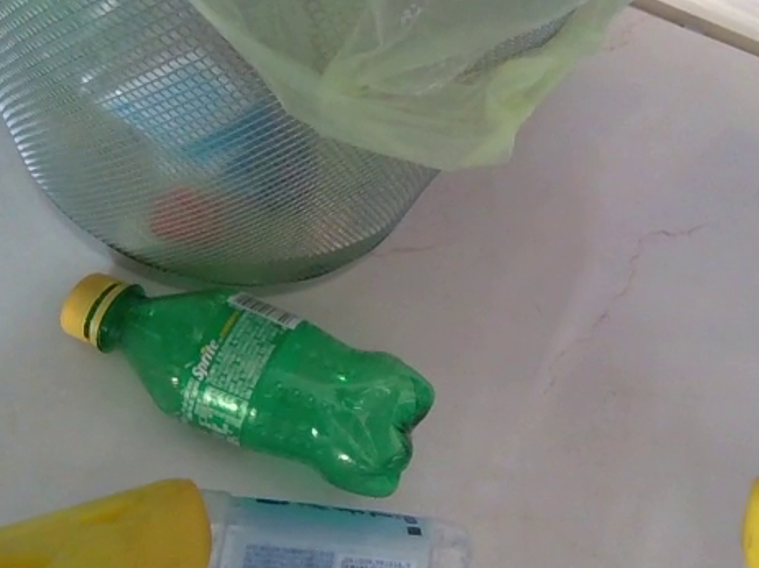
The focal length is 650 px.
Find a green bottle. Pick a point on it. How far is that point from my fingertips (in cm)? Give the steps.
Where the fingertips would meet: at (475, 511), depth ≈ 9.4 cm
Green bottle: at (291, 401), depth ≈ 26.0 cm
Ahead = object depth − fingertip depth = 26.0 − 9.4 = 16.6 cm
Right of the fingertips ≈ -7.1 cm
Down from the fingertips ≈ 1.7 cm
Total distance = √(ahead² + right² + down²) = √(16.6² + (-7.1)² + 1.7²) = 18.1 cm
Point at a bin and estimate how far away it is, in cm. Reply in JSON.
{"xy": [168, 158], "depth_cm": 21.3}
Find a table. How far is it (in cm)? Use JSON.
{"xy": [726, 273], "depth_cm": 48.4}
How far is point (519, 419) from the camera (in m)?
0.366
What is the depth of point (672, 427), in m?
0.406
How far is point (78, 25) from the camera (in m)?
0.157
